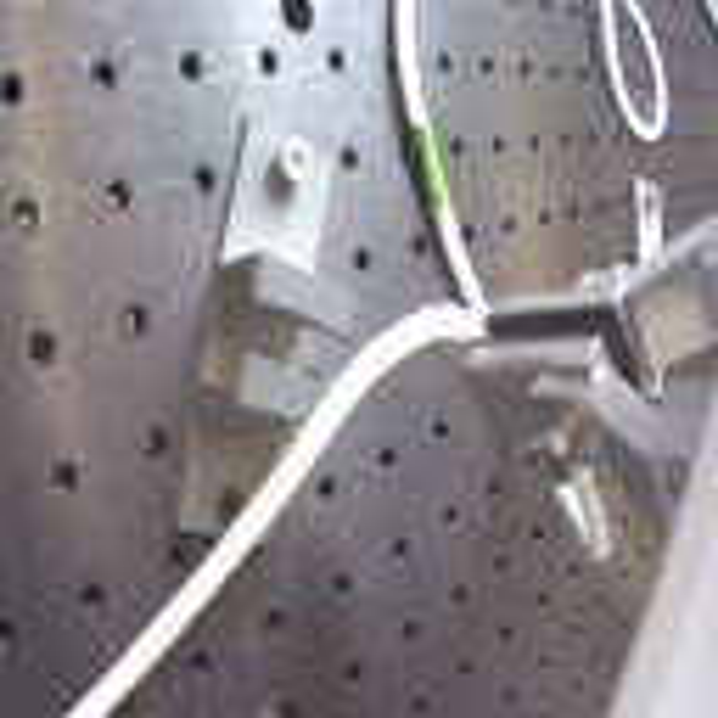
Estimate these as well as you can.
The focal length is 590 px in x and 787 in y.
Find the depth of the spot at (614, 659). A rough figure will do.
Somewhere near 299mm.

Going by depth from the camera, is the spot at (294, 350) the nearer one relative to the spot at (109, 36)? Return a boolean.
False

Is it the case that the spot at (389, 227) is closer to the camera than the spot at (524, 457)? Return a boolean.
True

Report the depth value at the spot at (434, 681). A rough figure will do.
That's 211mm.

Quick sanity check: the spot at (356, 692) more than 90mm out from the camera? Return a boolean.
True

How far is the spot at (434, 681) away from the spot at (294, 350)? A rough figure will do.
Close to 113mm.

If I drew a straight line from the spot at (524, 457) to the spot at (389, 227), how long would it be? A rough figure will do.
About 98mm, straight-line.

